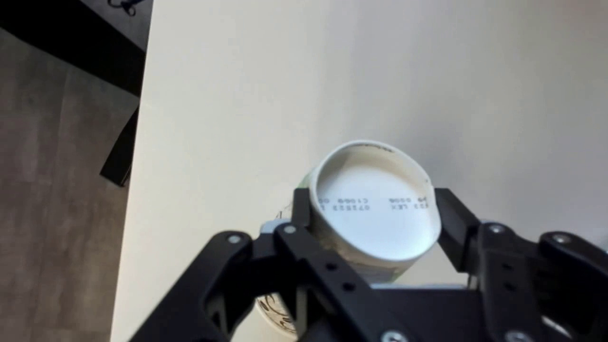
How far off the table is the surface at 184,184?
approx. 0.0 cm

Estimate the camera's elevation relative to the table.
approx. 27.6 cm

